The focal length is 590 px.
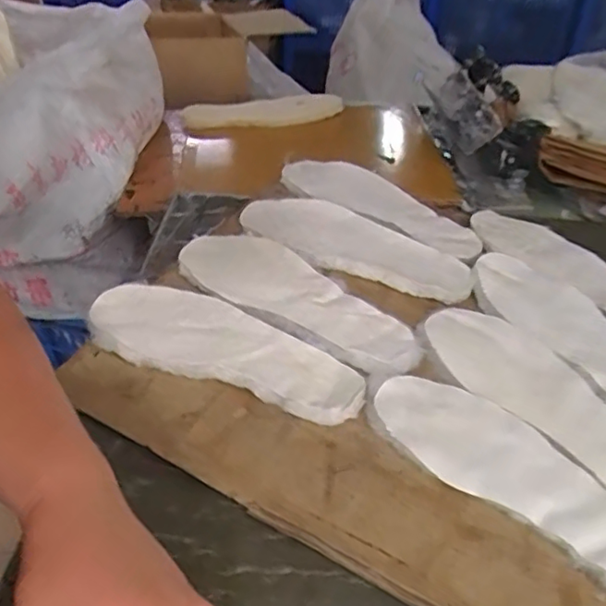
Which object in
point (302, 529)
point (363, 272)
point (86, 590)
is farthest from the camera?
point (363, 272)

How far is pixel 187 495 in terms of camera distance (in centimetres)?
46.9

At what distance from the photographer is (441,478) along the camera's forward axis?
473 millimetres

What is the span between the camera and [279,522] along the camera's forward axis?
17.75 inches

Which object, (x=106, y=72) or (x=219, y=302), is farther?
(x=106, y=72)

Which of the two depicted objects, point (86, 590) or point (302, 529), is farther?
point (302, 529)

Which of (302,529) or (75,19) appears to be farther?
(75,19)

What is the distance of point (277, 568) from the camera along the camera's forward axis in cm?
43.0

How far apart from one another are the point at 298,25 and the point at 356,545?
3.915 ft

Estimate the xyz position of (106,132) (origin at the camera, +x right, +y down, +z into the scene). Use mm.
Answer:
(-278, -242, 834)

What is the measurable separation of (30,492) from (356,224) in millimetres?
474

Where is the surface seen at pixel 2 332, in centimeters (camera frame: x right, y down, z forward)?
(-19.0, 1.8, 37.2)

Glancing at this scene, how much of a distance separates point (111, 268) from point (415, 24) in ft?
3.551

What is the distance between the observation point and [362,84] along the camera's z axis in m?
1.377

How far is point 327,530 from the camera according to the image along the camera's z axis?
0.447 metres

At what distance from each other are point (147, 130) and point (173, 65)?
1.819ft

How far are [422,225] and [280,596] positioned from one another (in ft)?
1.456

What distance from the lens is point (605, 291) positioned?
637 millimetres

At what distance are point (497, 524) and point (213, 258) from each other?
0.379 metres

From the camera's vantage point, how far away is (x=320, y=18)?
6.946 ft

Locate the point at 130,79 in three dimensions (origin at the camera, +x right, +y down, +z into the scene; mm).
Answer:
(-262, -339, 895)

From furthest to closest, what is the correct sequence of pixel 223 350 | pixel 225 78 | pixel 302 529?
pixel 225 78
pixel 223 350
pixel 302 529

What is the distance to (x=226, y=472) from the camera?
47.7 centimetres
